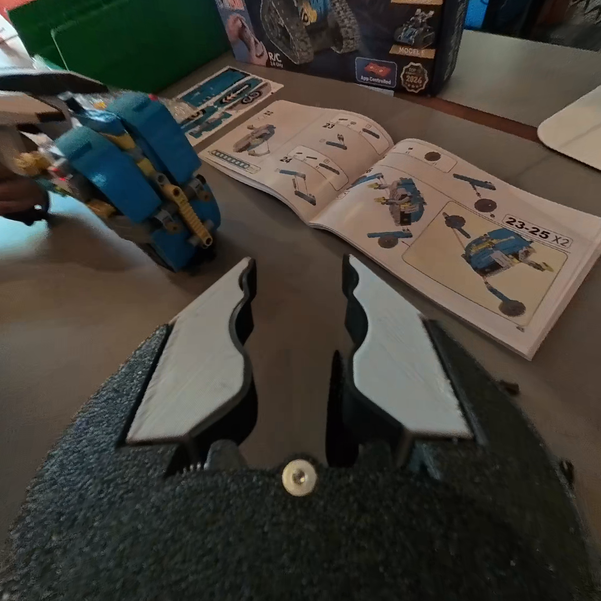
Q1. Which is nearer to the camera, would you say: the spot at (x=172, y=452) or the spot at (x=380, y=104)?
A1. Should be the spot at (x=172, y=452).

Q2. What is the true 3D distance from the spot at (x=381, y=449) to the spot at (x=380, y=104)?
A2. About 38.0 centimetres.

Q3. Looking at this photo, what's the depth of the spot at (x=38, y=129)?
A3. 27.7 centimetres.

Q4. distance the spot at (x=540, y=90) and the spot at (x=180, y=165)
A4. It's about 36.8 centimetres.

